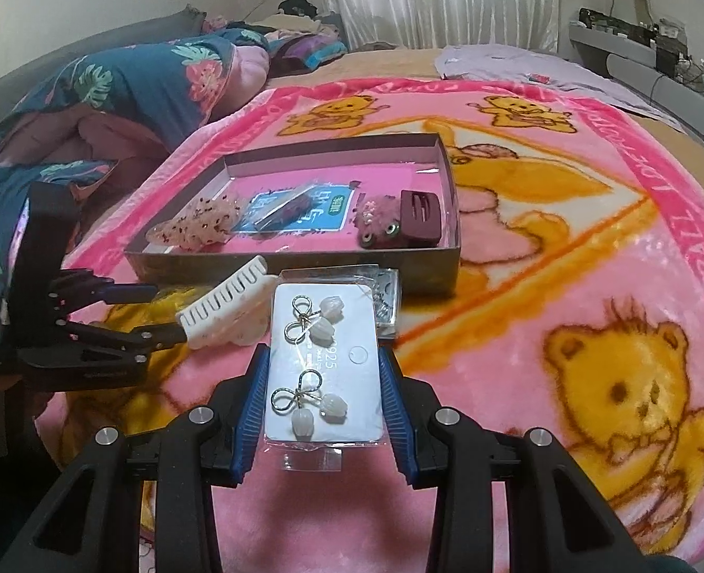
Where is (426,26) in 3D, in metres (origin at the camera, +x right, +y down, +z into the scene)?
(0.659, -2.069, 1.934)

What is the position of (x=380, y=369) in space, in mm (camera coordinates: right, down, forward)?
(11, 30, 114)

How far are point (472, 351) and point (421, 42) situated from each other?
2.803 m

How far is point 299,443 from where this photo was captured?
0.323 feet

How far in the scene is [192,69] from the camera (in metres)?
0.517

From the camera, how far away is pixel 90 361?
13.3 cm

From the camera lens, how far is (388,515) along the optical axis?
0.131 m

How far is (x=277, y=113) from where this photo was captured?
644mm

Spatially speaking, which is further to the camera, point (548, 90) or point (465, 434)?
point (548, 90)

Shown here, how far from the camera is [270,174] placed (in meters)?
0.413

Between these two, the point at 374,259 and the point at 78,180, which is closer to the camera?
the point at 374,259

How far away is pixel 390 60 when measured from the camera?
1078 mm

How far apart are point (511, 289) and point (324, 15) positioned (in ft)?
9.358

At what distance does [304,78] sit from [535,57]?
1099 mm

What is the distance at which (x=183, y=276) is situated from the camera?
25.5cm

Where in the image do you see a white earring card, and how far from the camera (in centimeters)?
(324, 376), 11.1 centimeters

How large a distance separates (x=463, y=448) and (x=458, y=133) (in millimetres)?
471

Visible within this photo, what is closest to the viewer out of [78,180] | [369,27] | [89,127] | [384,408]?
[384,408]

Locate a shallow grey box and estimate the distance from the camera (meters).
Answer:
(295, 261), 0.216 meters
